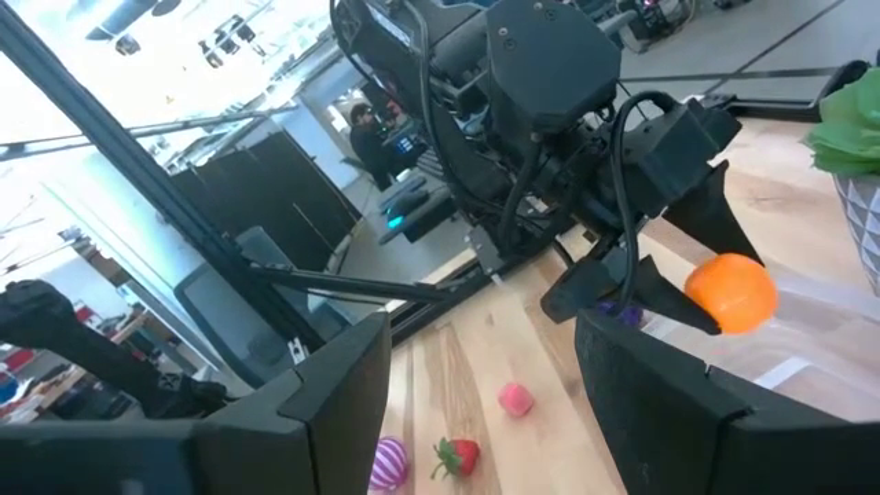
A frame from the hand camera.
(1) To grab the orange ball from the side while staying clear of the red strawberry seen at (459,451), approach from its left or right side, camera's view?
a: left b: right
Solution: b: right
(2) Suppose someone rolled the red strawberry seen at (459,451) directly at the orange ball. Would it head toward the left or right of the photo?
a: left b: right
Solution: b: right
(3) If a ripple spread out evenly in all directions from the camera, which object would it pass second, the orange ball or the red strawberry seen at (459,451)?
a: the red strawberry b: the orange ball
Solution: a: the red strawberry
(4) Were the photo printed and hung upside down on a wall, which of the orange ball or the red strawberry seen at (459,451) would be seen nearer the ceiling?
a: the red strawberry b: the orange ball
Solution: a: the red strawberry
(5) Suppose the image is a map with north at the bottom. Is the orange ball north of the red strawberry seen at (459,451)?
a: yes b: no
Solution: b: no
